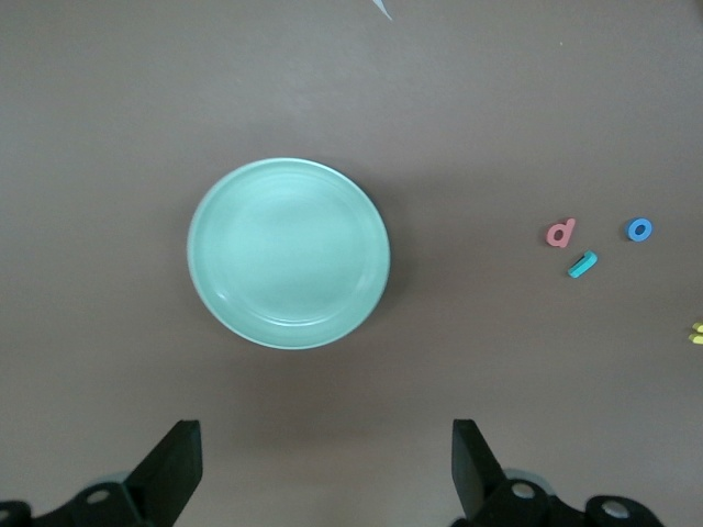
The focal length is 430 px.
(1) Judge whether the spot at pixel [227, 123] lies more than 70 centimetres away from the camera.
Solution: No
(2) Which is nearer in depth, the spot at pixel [307, 192] or the spot at pixel [489, 511]?
Solution: The spot at pixel [489, 511]
(3) Q: distance between the spot at pixel [122, 323] and the spot at pixel [382, 48]? (in cm)
Solution: 39.1 centimetres
(4) Please tell me the depth of the spot at pixel [483, 145] as seen from the camera. (in cm)
Solution: 42.1 centimetres
(5) Compute the norm of the vector from the spot at pixel [92, 209] to the spot at pixel [227, 123]. (in cm)
Solution: 16.4 centimetres
